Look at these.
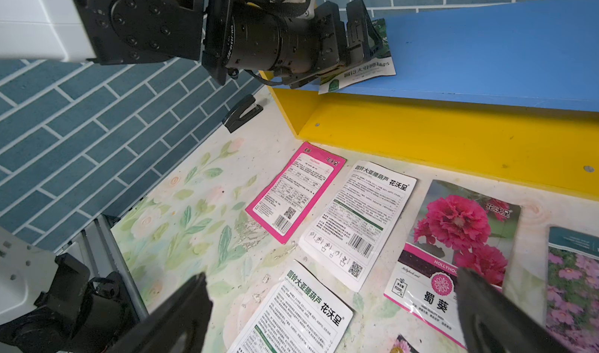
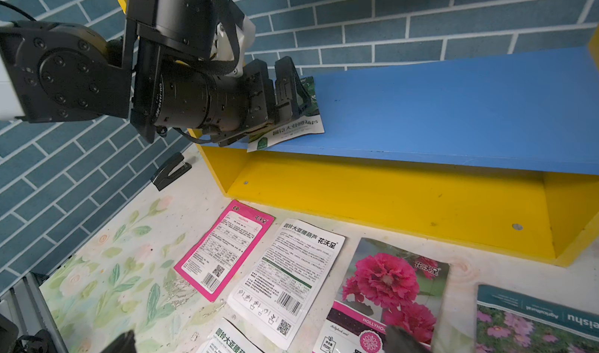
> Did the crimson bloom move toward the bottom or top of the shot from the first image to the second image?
bottom
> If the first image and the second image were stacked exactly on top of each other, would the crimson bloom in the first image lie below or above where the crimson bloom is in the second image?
above
